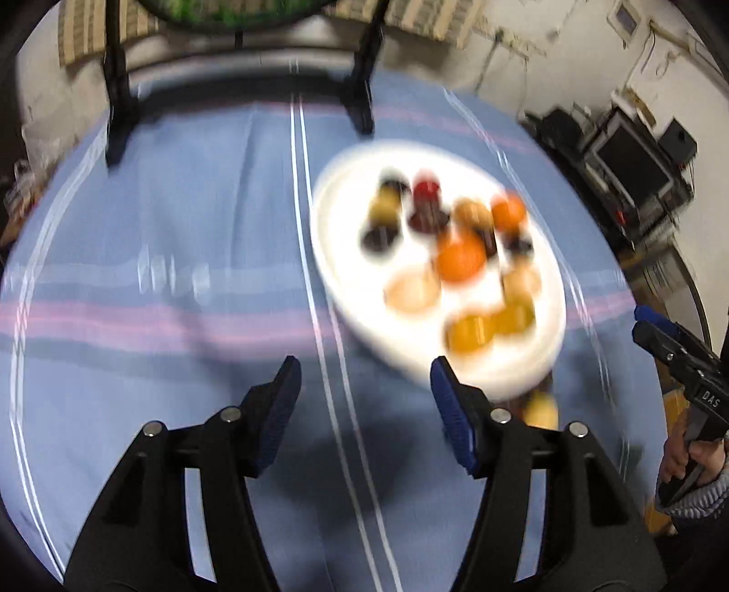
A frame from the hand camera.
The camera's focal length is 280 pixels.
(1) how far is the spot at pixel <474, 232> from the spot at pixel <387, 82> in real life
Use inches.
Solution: ~15.8 in.
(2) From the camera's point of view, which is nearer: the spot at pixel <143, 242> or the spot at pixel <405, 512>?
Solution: The spot at pixel <405, 512>.
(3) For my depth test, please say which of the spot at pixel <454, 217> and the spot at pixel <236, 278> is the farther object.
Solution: The spot at pixel <454, 217>.
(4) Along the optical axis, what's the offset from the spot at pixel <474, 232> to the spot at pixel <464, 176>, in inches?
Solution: ~2.3 in.
